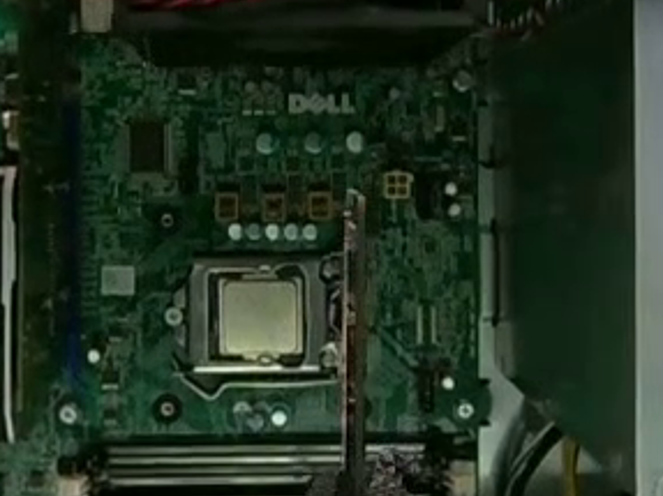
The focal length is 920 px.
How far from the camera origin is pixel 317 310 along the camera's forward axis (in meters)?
0.367

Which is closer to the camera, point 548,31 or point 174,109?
point 548,31

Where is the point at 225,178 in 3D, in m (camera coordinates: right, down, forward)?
(-0.043, -0.028, 0.365)

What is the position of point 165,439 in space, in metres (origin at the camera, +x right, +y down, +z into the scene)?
(-0.066, 0.076, 0.372)

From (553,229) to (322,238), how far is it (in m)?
0.101

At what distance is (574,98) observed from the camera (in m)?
0.275

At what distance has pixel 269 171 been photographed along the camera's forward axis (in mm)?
365

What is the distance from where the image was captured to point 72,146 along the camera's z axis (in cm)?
34.6

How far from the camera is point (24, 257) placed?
29.4 centimetres

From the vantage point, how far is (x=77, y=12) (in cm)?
34.0

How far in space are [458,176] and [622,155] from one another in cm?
13.5

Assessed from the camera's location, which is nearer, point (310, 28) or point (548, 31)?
point (310, 28)

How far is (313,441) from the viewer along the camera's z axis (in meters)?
0.375

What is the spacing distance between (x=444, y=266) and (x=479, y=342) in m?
0.034

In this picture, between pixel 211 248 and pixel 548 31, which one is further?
pixel 211 248

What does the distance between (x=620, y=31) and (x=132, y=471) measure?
0.250 meters

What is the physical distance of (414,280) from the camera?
0.373 meters

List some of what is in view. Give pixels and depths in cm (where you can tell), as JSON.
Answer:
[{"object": "stick", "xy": [354, 326]}, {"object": "processor", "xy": [259, 314], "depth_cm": 36.4}]
